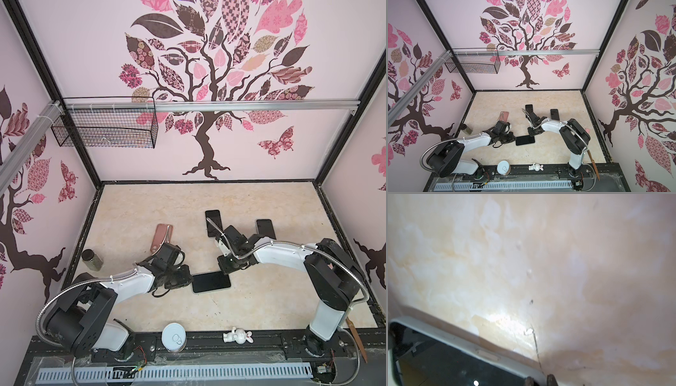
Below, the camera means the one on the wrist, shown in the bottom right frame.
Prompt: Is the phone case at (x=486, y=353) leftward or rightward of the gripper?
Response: Left

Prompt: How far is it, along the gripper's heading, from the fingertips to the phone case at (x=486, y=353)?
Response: 0.02 metres

